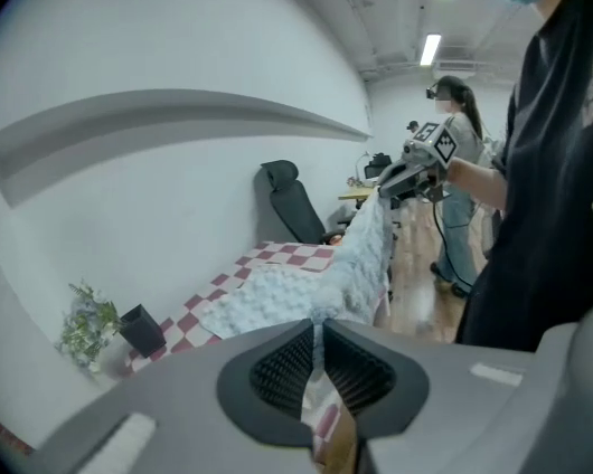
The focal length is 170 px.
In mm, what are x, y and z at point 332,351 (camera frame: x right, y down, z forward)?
(21, 70, 89)

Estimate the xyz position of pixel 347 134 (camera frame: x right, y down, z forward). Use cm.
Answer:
(79.0, -165.9, 238.9)

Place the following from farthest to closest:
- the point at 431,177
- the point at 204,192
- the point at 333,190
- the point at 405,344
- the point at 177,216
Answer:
the point at 333,190
the point at 204,192
the point at 177,216
the point at 431,177
the point at 405,344

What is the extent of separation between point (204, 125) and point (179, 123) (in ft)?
0.394

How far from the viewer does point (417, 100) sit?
9.213ft

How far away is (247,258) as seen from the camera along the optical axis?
787mm

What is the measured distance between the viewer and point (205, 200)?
70.2 cm

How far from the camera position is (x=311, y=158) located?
1.470 metres

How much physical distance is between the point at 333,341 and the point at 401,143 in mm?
4808

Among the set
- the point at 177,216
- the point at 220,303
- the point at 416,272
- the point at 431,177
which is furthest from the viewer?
the point at 416,272

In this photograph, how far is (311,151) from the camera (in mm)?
1457

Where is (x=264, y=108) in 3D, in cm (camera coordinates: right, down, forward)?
(-20.6, -76.5, 86.9)

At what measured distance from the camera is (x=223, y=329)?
1.416ft

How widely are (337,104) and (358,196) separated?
118.0 centimetres

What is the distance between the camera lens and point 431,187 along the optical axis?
282 millimetres

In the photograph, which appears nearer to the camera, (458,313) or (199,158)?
(199,158)

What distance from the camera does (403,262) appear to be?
1532mm

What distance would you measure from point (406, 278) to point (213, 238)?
153.8 centimetres

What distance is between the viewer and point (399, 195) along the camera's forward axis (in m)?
0.311

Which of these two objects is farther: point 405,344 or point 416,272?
point 416,272

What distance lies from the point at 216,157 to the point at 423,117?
474.5 centimetres

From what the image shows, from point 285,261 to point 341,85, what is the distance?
8.420 ft

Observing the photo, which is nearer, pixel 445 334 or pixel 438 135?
pixel 438 135
